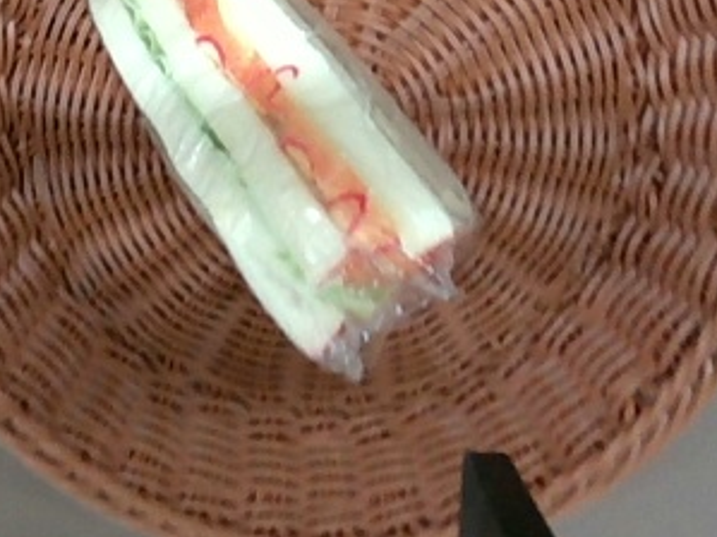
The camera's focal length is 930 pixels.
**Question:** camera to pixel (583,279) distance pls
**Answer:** Approximately 0.345m

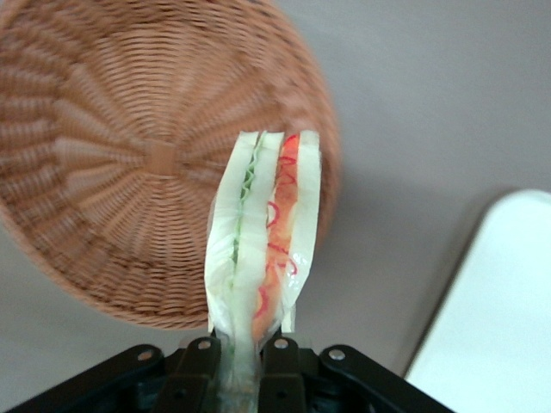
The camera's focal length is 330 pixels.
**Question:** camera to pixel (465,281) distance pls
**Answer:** Approximately 0.311m

